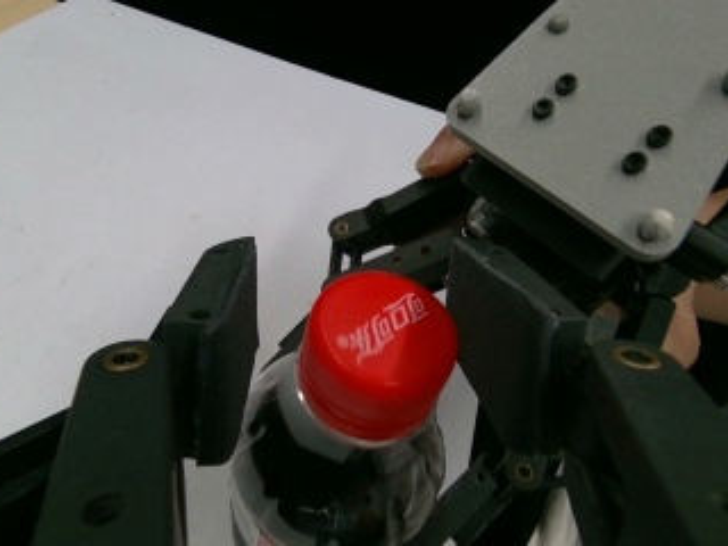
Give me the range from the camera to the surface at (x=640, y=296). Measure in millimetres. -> 150
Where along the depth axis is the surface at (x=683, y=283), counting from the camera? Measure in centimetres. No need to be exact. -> 15
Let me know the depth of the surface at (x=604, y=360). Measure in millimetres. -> 71
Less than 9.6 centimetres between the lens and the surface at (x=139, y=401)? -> Yes.
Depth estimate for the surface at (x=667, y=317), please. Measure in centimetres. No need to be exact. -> 15
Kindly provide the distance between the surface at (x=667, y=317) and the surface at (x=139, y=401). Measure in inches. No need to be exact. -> 6
